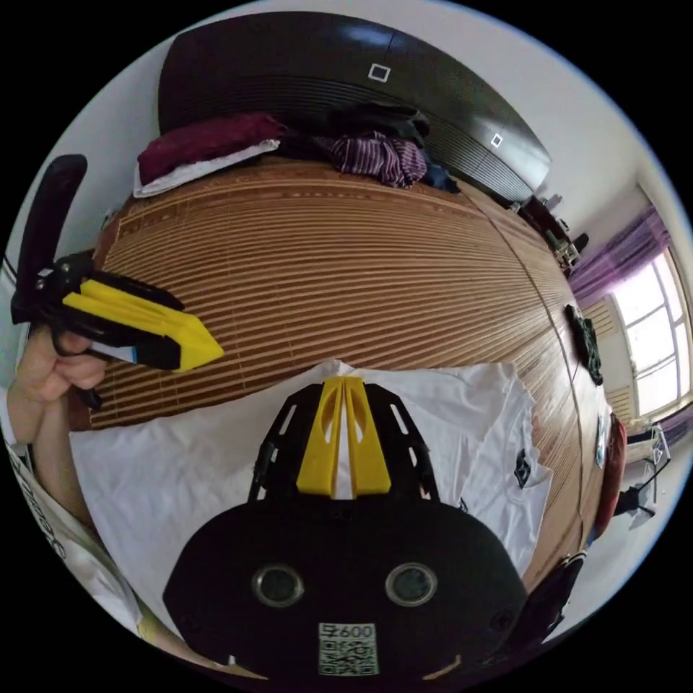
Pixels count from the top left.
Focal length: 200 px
### In terms of distance to the camera, which is greater: point (426, 249) or point (340, 304)? Reply in plain English.
Between point (426, 249) and point (340, 304), the greater distance from the camera belongs to point (426, 249).

### Camera-to-point (486, 490) range? Give it in inches. No need to be exact. Reply in plain English.
In camera coordinates, point (486, 490) has a depth of 10 inches.

### depth from camera for point (490, 274)
Give it in inches. No need to be exact. Reply in plain English.
The distance from the camera to point (490, 274) is 17 inches.

### Depth to point (177, 404), please. Give it in inches. No need to be exact. Reply in plain English.
The camera sees point (177, 404) at a depth of 7 inches.

### How far is point (365, 188) from where the picture was taken? Give it in inches. No need to be exact. Reply in plain English.
The camera sees point (365, 188) at a depth of 15 inches.

### Camera-to-point (362, 205) range? Give it in inches. No need to be exact. Reply in plain English.
The z-distance from the camera to point (362, 205) is 14 inches.

